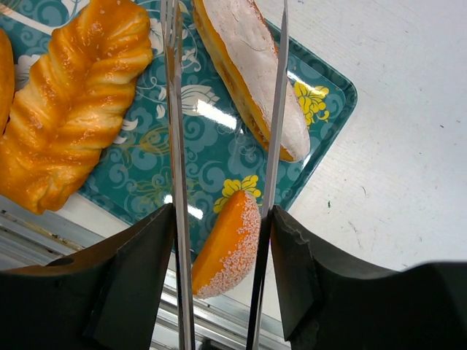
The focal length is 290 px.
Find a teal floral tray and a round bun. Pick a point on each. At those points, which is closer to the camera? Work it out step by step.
Teal floral tray: at (128, 184), depth ≈ 31.8 cm
Round bun: at (224, 262), depth ≈ 26.7 cm
Compare the depths: 26.7 < 31.8
Answer: round bun
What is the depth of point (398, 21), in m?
0.329
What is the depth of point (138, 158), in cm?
31.7
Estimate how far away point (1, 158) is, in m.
0.261
